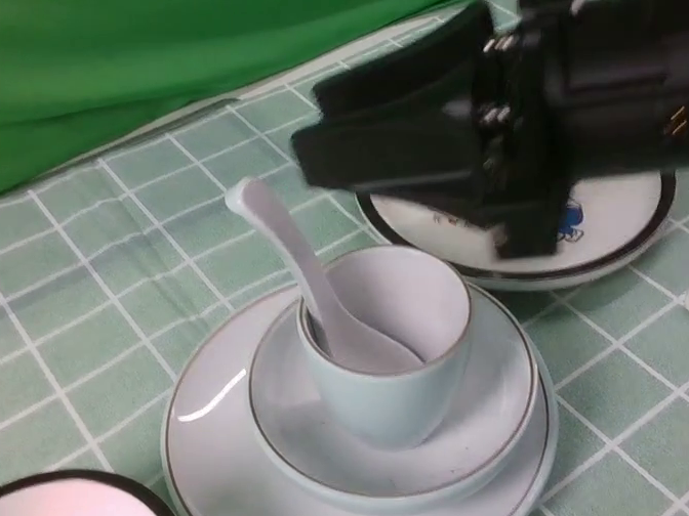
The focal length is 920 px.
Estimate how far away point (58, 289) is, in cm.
52.3
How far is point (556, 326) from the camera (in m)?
0.491
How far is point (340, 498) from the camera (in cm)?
35.8
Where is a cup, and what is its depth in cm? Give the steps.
Location: (404, 293)
Edge pixels: (383, 246), (383, 448)
Apparent span = 448 − 246 = 202 px
Physical span ≈ 8.9 cm
Depth = focal length × physical span ÷ apparent span = 920 × 8.9 ÷ 202 = 40.5 cm
